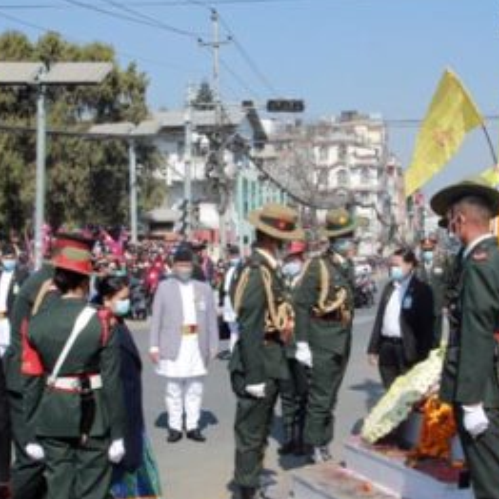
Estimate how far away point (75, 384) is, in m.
5.24
